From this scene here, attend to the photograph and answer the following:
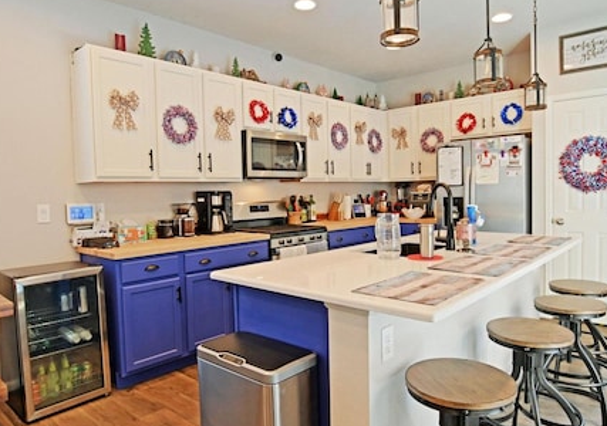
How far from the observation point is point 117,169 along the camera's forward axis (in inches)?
128

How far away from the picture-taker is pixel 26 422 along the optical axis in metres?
2.61

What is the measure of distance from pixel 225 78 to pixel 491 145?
2722mm

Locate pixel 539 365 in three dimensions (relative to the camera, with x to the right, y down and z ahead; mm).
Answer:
(1112, 722, 2102)

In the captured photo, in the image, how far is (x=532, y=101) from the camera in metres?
3.02

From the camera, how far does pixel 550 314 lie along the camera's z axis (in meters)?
2.55

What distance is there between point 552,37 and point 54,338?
4.79 metres

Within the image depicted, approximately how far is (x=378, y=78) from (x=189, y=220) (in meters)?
3.50

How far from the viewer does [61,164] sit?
3.26 metres

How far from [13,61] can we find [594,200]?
4.75 meters

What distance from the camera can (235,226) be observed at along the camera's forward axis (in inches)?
170

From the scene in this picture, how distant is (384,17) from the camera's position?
1.77m

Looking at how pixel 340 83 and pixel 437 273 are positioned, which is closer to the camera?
pixel 437 273

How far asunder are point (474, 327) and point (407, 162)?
3468 millimetres

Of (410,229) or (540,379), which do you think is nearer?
(540,379)

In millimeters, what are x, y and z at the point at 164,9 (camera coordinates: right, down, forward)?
(-1089, -1591, 3654)

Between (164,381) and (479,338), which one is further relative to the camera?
(164,381)

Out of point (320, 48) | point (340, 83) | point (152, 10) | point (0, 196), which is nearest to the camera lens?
point (0, 196)

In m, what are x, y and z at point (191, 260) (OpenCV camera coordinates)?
(-0.82, 0.35, 3.33)

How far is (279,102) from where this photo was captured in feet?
14.6

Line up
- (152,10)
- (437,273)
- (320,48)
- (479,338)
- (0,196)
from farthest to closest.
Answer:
(320,48) → (152,10) → (0,196) → (479,338) → (437,273)

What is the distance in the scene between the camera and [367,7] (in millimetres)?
3708

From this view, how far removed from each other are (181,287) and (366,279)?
184cm
